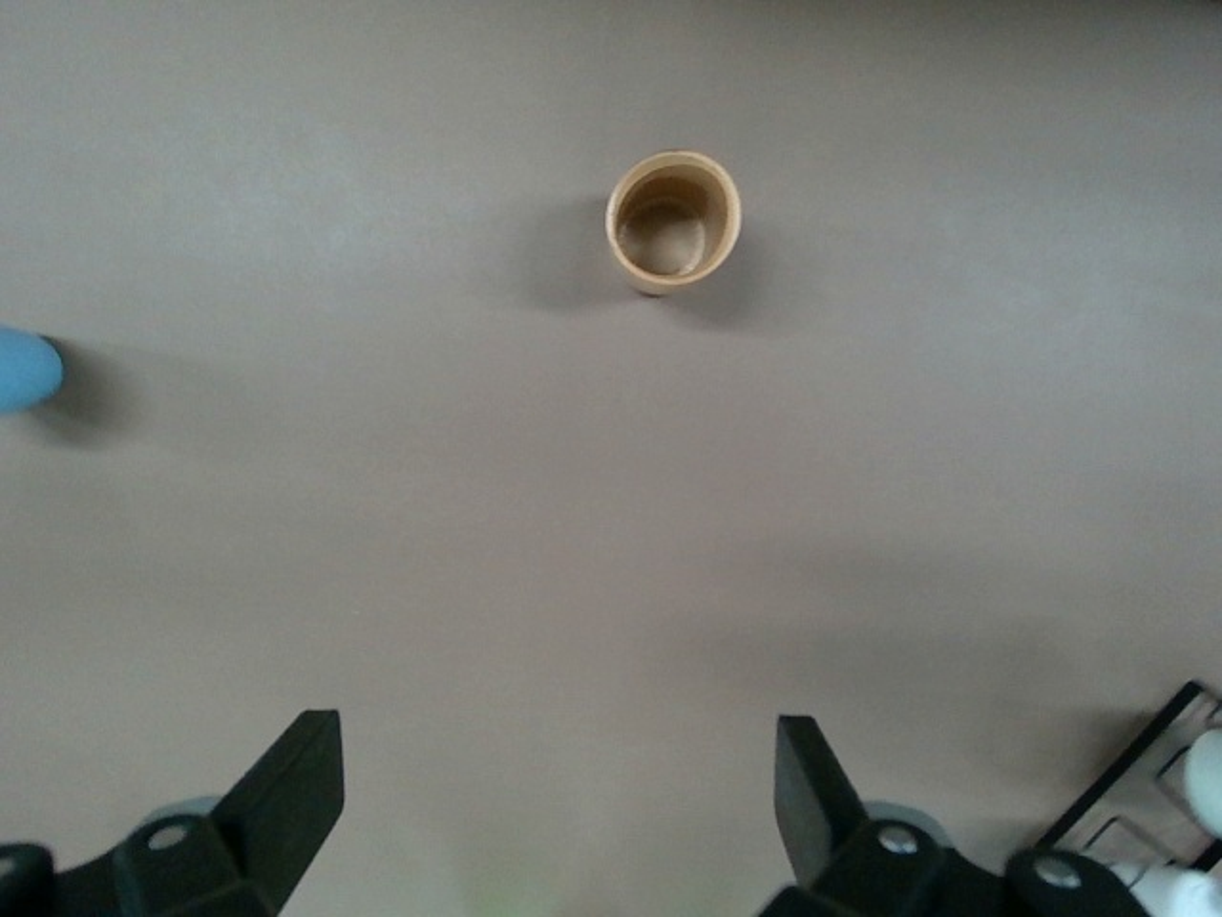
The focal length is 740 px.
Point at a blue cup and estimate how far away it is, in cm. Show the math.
Location: (23, 369)
Opposite edges: (32, 333), (32, 407)
Size in pixels = 407 − 333 = 74 px
Actual size ≈ 5.6 cm
Distance = focal length × actual size / size in pixels = 740 × 5.6 / 74 = 56.0 cm
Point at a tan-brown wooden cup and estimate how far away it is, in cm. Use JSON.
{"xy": [674, 222], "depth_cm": 56.3}
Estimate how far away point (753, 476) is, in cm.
60.8
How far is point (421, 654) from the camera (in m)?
0.630
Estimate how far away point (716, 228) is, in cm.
51.1
